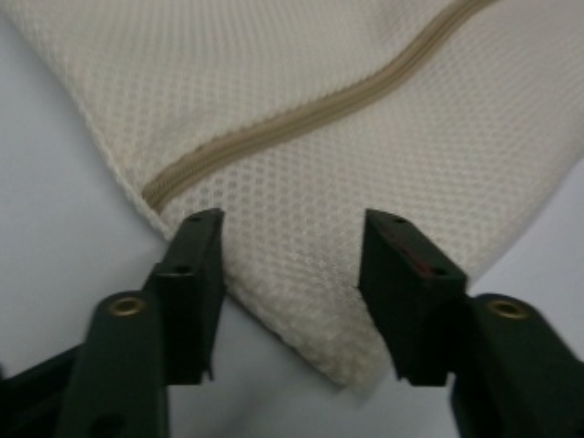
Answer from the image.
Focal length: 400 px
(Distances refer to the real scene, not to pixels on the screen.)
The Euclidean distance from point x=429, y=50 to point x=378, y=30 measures 2.6 centimeters.
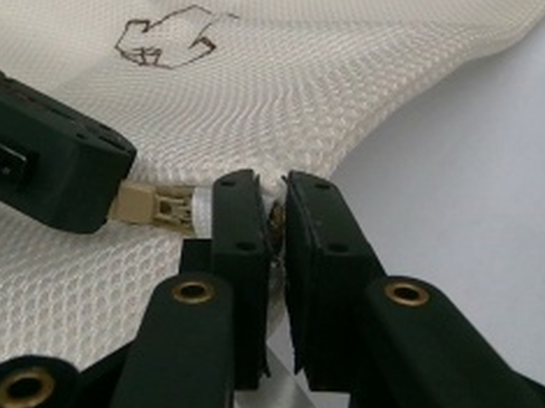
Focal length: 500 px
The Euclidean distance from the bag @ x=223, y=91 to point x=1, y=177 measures 12.1 centimeters.
